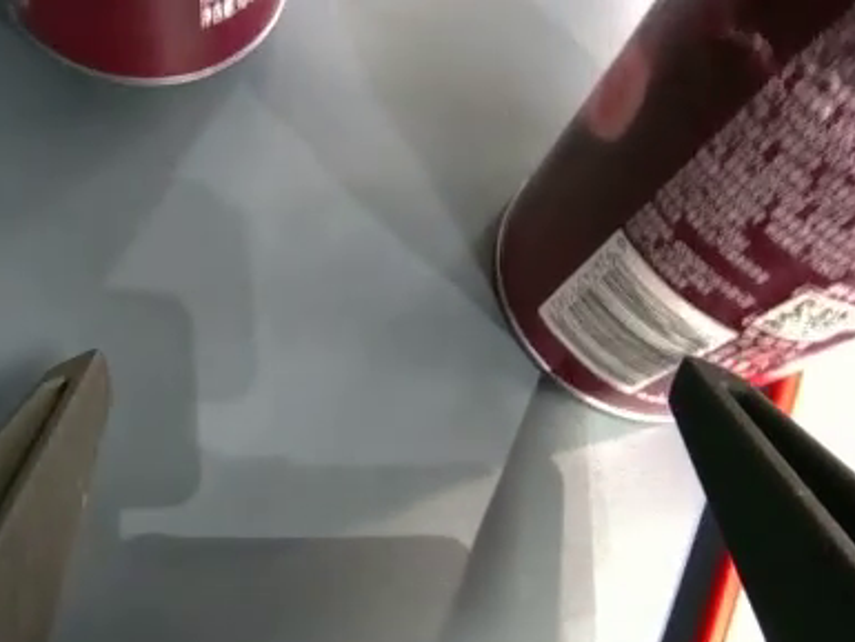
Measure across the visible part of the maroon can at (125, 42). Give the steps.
Physical span ≈ 4.8 cm
Opposite edges: (38, 42), (260, 42)
Span in pixels = 260 − 38 = 222 px
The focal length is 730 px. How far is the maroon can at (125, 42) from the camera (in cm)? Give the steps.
Depth = focal length × physical span ÷ span in pixels = 730 × 4.8 ÷ 222 = 15.8 cm
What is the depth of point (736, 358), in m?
0.123
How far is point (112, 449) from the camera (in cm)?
14.4
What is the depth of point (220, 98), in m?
0.166
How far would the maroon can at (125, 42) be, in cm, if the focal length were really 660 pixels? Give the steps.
Depth = focal length × physical span ÷ span in pixels = 660 × 4.8 ÷ 222 = 14.3 cm
